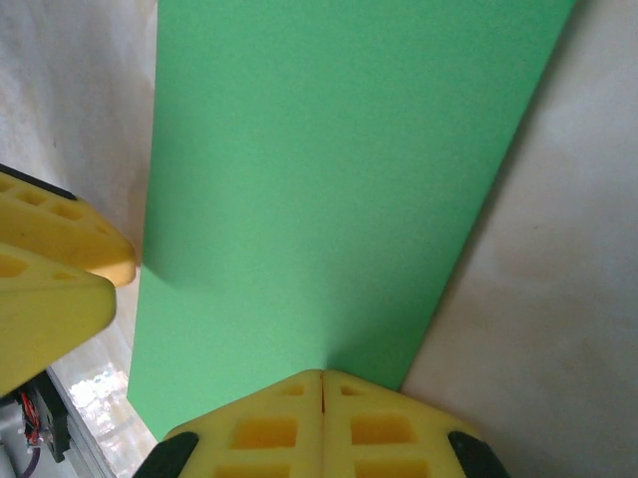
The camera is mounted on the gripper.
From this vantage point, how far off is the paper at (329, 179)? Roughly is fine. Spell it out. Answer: Eight centimetres.
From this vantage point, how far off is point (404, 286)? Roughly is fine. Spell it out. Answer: Seven centimetres.
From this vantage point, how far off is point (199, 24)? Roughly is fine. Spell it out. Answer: Ten centimetres.
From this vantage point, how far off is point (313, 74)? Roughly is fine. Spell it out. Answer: Eight centimetres.
